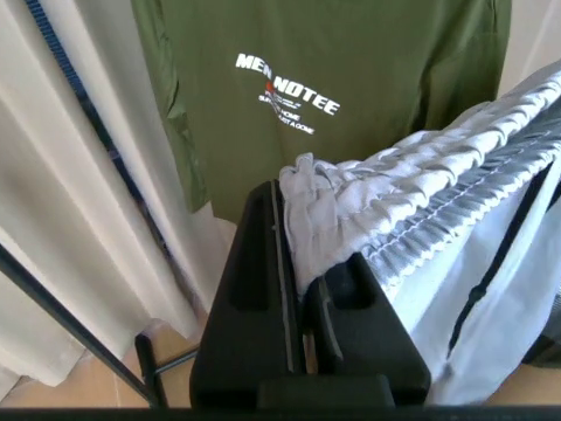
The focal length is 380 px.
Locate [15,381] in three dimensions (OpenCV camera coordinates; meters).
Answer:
(-0.730, 0.473, 0.997)

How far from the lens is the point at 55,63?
0.469m

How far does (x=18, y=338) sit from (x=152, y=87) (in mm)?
663

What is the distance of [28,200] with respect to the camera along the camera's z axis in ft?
2.042

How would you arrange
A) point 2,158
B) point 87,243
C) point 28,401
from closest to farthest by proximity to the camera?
point 2,158
point 87,243
point 28,401

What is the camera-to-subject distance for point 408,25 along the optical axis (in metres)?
0.351

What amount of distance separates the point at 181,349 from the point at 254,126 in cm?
75.0

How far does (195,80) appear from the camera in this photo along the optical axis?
51.6 centimetres

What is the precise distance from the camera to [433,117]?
0.394 m

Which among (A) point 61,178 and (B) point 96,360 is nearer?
(A) point 61,178

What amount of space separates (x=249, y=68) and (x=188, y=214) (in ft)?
1.292

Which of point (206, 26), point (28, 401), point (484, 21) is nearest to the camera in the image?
point (484, 21)

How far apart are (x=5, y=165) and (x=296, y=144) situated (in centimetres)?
45.6

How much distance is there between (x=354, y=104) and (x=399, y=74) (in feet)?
0.206

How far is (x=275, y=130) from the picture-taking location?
529 millimetres

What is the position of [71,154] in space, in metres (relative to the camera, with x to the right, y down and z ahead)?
(-0.329, -0.088, 0.579)

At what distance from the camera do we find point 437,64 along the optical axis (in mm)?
361

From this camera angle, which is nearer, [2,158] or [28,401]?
[2,158]

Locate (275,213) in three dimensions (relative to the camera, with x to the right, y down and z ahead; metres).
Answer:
(-0.002, 0.001, 0.102)

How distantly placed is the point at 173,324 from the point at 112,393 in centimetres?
23.6

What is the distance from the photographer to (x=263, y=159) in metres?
0.573

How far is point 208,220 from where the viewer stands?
859 mm
